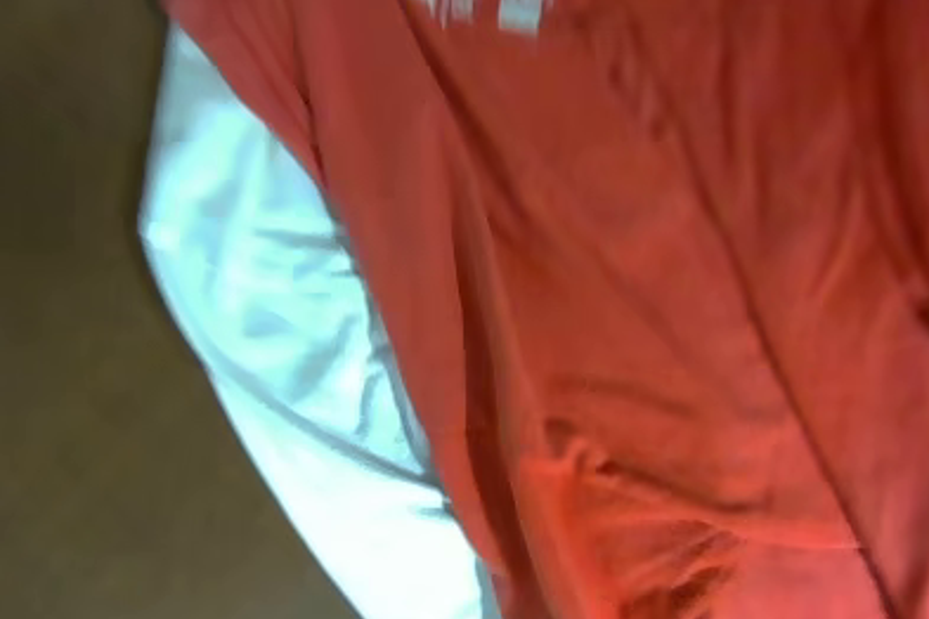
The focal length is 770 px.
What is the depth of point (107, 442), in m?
0.309
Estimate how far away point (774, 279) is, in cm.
28.0
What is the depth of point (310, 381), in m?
0.296
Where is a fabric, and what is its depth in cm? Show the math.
Pixel: (263, 289)
Edges: (224, 405), (380, 321)
Size in pixels = √((380 − 224)² + (405 − 321)²) = 177 px
Physical size ≈ 7.0 cm
Depth = focal length × physical size / size in pixels = 770 × 7.0 / 177 = 30.5 cm
